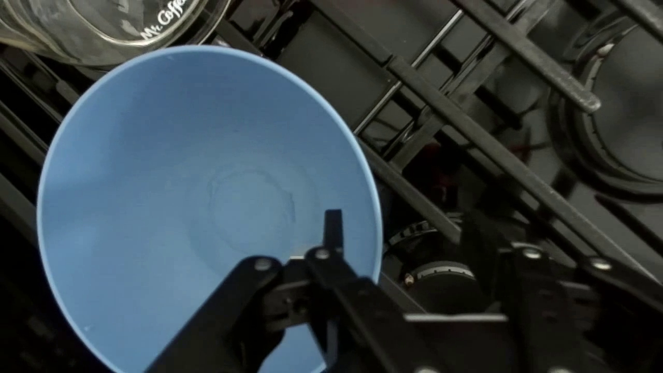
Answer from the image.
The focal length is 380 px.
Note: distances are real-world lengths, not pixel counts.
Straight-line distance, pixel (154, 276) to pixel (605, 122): 28.6 centimeters.
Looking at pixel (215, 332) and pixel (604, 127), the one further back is pixel (604, 127).
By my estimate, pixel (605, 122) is 23.5 centimeters from the camera.
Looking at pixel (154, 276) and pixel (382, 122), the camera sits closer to pixel (154, 276).
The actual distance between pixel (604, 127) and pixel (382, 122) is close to 13.7 centimeters.
